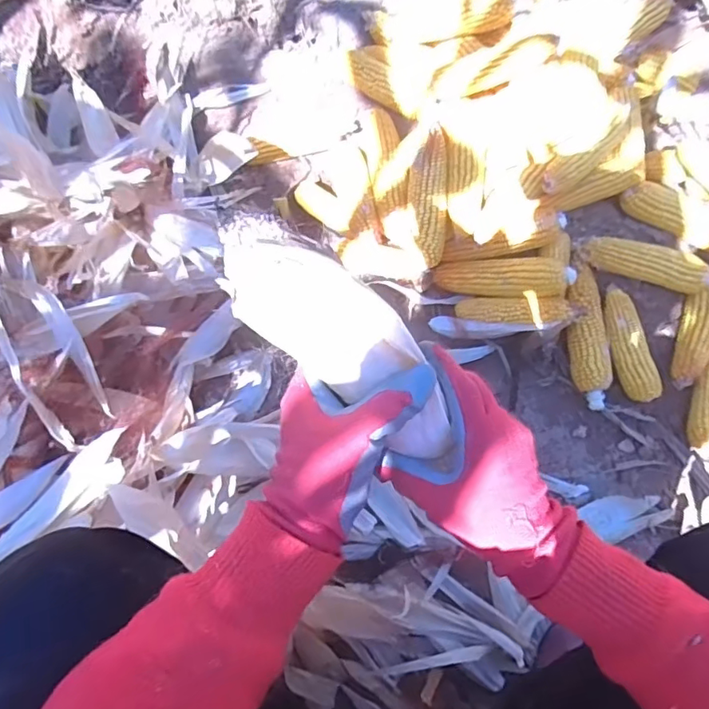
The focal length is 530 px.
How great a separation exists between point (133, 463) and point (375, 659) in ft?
1.23

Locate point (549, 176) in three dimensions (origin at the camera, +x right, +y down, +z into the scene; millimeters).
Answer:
(264, -240, 712)

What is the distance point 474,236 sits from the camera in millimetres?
718

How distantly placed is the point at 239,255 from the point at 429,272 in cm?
53.8

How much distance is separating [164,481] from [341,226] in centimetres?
45.9

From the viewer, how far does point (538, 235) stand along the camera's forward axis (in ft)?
2.40

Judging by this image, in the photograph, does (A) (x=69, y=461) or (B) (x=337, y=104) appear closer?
(A) (x=69, y=461)

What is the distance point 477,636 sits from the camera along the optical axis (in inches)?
25.52

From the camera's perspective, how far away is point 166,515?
58.7cm

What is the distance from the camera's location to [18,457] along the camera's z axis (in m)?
0.58

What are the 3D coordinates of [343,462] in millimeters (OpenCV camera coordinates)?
(-6, 59, 287)

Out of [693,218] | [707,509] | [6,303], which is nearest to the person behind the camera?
[6,303]

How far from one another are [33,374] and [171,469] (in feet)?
0.60

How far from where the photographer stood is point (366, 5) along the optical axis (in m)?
0.86

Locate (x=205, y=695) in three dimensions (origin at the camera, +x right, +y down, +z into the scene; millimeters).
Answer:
(-75, 172, 265)

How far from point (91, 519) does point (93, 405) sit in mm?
136

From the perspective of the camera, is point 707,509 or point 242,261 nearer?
point 242,261

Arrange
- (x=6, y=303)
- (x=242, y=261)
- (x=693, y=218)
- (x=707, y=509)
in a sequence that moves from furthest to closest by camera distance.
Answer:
1. (x=693, y=218)
2. (x=707, y=509)
3. (x=6, y=303)
4. (x=242, y=261)

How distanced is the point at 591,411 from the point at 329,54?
0.70 metres

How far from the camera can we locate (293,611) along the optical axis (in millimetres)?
297

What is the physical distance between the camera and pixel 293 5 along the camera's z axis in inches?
34.78

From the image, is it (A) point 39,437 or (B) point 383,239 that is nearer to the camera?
(A) point 39,437

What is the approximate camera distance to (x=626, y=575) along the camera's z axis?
1.022 ft
